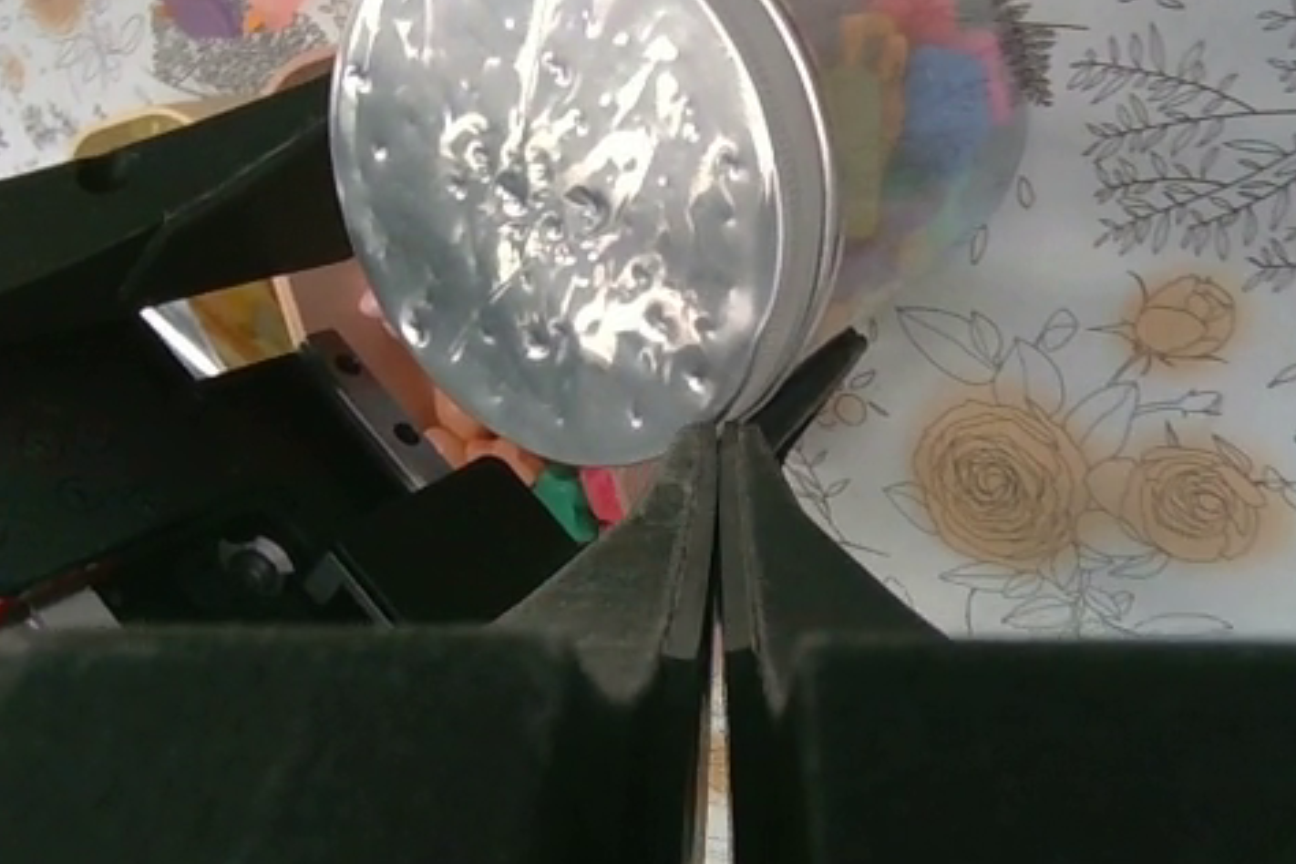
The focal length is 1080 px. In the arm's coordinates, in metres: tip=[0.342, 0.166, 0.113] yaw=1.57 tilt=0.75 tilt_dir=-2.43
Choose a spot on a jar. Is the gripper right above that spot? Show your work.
Jar: at (660, 129)
Where the gripper would land: (968, 273)
Gap right in the image: about -0.008 m
Gap up in the image: about 0.044 m
Image right, in the arm's axes = (cos(yaw), sin(yaw)) = (cos(1.57), sin(1.57)) = (0.001, 1.000)
Image up, in the arm's axes = (-sin(yaw), cos(yaw)) = (-1.000, 0.001)
Move = gap right * image right + gap up * image up = -0.008 * (0.001, 1.000) + 0.044 * (-1.000, 0.001) = (-0.044, -0.008) m
Target = tip + move = (0.342, 0.166) + (-0.044, -0.008) = (0.298, 0.158) m
Length of the move = sqrt((-0.044)^2 + (-0.008)^2) = 0.045 m
Lined up (within 0.02 m)? 0.045 >= 0.02, so no
